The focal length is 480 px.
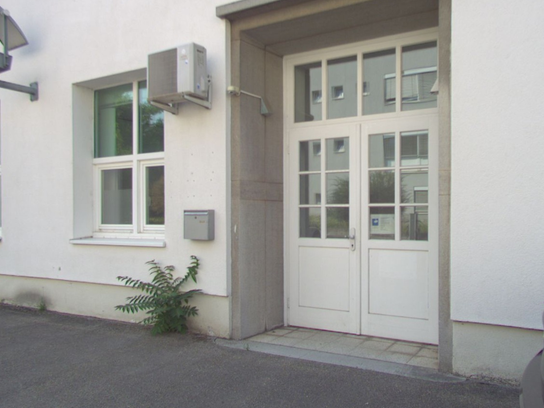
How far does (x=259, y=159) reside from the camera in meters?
5.48

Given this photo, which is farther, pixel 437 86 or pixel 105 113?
pixel 105 113

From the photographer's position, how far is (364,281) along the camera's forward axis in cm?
521

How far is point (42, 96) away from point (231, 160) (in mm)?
3501

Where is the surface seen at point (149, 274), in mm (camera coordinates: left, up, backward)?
(1466, -828, -5848)

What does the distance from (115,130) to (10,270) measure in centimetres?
261

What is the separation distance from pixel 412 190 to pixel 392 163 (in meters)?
4.11

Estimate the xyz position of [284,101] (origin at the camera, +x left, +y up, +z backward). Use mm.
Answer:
(-157, 1199, -5810)

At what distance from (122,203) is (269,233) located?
2.33 meters

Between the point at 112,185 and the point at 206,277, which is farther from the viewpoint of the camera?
the point at 112,185

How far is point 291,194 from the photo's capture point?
19.0 feet

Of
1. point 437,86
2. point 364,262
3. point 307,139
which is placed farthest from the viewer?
point 307,139

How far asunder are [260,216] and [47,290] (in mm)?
3602

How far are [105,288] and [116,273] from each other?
31 cm

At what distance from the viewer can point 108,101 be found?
7180 mm

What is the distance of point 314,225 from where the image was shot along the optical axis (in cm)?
698

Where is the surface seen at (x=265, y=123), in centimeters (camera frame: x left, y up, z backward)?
(7, 90, -558)

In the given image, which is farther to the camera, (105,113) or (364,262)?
(105,113)

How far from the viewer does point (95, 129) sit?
7.03m

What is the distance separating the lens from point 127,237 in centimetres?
654

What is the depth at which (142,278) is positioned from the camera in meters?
5.91

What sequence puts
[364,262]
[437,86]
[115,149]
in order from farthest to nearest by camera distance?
1. [115,149]
2. [364,262]
3. [437,86]

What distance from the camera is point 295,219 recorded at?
5733mm
